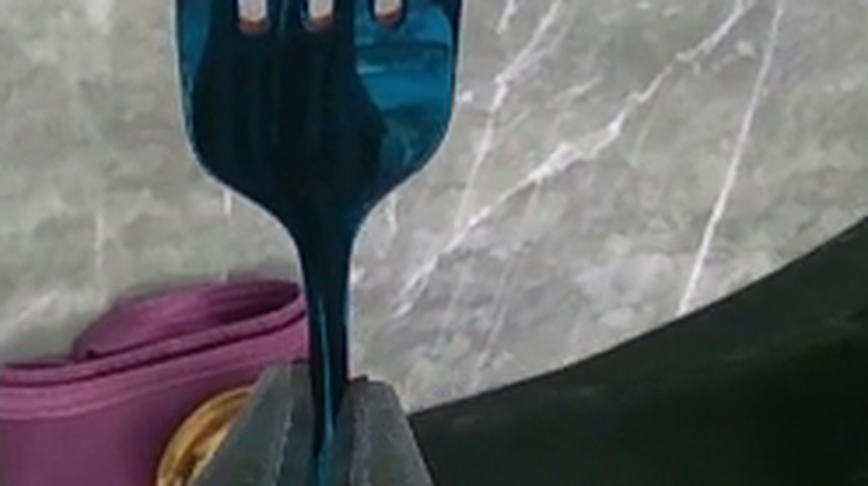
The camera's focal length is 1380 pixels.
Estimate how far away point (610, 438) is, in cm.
19.5
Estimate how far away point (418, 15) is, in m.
0.132
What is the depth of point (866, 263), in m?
0.174
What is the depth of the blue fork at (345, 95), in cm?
13.3
